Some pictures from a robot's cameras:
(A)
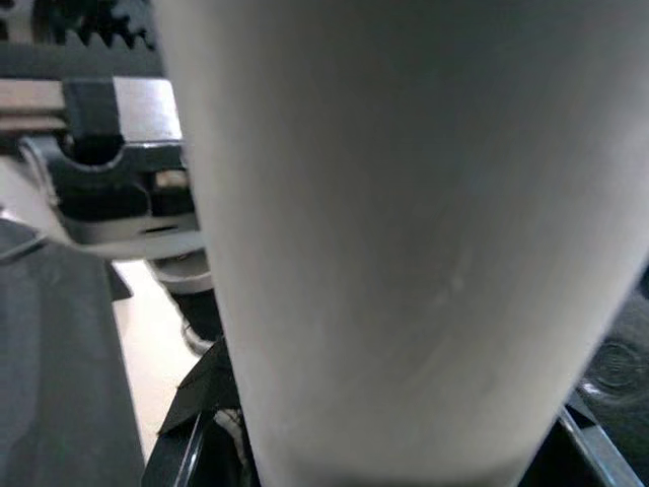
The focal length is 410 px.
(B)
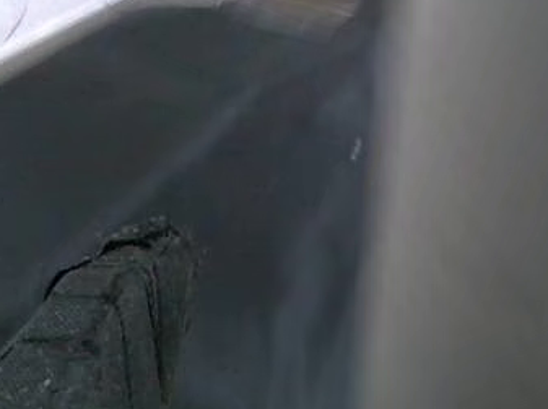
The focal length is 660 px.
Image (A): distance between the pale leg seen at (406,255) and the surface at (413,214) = 0.5cm
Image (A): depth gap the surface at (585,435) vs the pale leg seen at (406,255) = 2.2cm
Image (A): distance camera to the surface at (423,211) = 4.0cm
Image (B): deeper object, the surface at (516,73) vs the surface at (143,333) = the surface at (143,333)
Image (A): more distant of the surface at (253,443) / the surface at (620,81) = the surface at (253,443)
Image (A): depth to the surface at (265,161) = 4.1cm
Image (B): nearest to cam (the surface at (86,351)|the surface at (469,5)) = the surface at (469,5)
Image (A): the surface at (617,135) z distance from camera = 3.8cm
